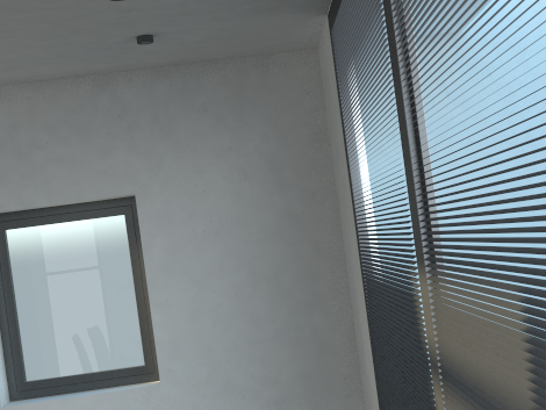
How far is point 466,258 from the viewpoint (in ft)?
8.21

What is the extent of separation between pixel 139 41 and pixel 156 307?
5.35 ft

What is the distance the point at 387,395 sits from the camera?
453 cm

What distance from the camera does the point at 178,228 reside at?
5.94m

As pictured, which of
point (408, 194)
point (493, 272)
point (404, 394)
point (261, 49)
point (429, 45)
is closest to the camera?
point (493, 272)

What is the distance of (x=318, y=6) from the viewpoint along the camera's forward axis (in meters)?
4.87

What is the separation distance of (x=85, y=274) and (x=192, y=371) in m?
0.87

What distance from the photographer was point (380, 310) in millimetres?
4413

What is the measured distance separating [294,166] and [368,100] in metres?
2.01

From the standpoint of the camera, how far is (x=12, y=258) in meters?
6.14

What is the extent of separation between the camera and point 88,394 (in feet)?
19.5

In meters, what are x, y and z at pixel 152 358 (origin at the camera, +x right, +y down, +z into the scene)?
(-0.71, 0.91, 6.12)

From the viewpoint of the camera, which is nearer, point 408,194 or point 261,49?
point 408,194

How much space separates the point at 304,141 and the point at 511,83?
4100 millimetres

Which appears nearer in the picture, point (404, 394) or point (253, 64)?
point (404, 394)

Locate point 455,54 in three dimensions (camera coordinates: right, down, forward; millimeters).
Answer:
(416, -343, 2332)

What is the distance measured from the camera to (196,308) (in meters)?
5.93

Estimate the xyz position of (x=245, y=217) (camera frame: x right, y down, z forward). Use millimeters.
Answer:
(-155, 74, 5947)

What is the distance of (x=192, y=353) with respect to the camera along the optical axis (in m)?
5.92

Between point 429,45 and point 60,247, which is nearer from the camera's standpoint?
point 429,45

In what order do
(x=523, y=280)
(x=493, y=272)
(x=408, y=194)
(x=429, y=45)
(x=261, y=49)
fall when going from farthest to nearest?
(x=261, y=49), (x=408, y=194), (x=429, y=45), (x=493, y=272), (x=523, y=280)

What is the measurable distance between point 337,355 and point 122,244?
1430 mm

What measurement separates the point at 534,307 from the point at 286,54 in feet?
13.9
